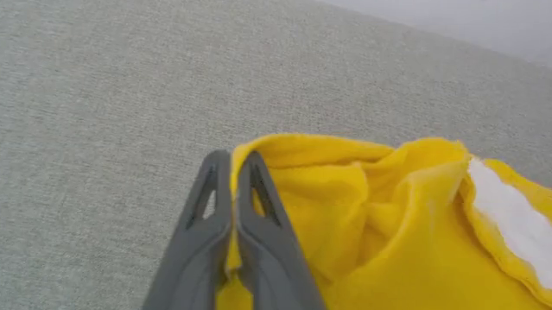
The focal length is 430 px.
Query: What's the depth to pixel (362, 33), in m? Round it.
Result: about 0.33 m
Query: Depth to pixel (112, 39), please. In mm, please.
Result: about 257 mm
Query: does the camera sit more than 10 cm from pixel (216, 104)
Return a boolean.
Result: true
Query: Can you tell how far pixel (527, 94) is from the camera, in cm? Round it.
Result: about 33 cm
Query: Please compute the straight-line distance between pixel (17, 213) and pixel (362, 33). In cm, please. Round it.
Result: about 26 cm
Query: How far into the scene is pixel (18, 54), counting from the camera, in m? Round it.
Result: about 0.23 m
